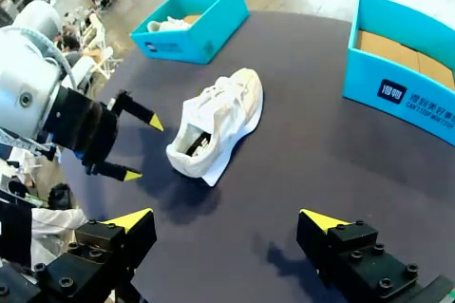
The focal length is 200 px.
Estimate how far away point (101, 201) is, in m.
0.52
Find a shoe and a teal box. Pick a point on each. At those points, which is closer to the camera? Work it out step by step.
Shoe: at (225, 113), depth ≈ 37.5 cm
Teal box: at (220, 6), depth ≈ 53.5 cm
Compare the depths: 37.5 < 53.5
Closer to the camera: shoe
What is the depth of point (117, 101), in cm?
24.9
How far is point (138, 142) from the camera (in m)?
0.56
